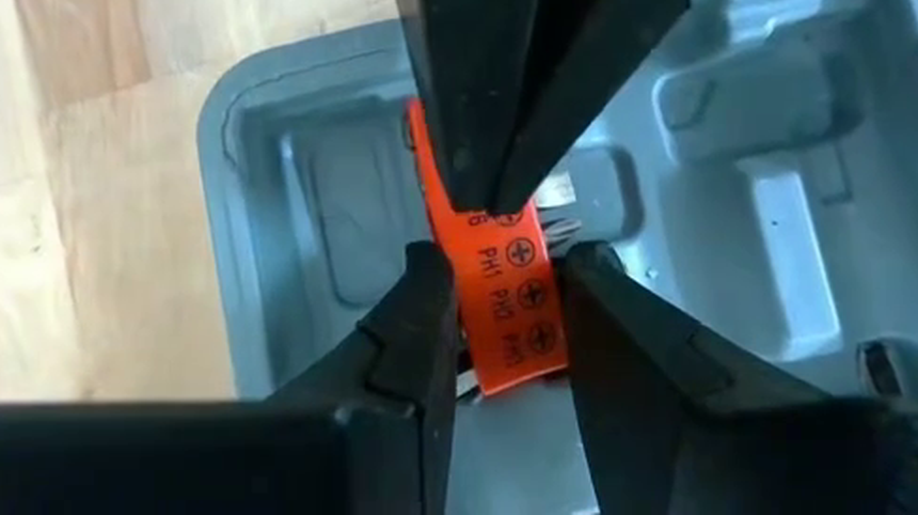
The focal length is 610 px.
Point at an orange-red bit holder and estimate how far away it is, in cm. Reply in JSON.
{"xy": [501, 307], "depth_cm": 9.5}
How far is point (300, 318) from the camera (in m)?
0.111
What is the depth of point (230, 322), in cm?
11.0
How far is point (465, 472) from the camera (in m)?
0.109
